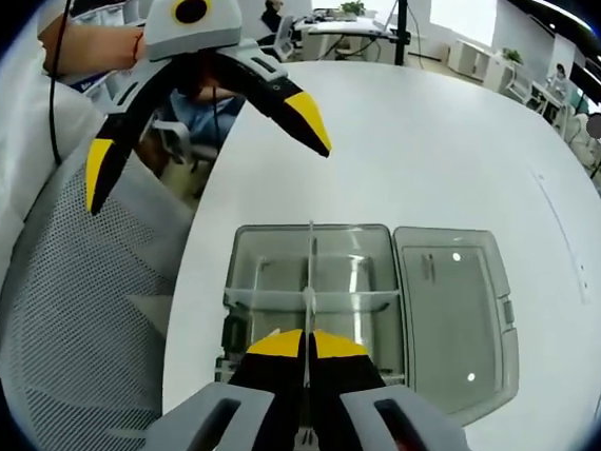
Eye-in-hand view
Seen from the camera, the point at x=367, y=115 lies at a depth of 0.326 m.
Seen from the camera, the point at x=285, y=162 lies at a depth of 0.272 m.
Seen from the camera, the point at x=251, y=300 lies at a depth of 0.150 m.
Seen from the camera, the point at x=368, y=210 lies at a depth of 0.220 m.
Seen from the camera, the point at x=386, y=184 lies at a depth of 0.238 m.
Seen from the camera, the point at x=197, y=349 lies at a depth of 0.157 m.
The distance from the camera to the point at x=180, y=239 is 0.228 m.
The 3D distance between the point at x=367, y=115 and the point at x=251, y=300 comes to 0.328 m.
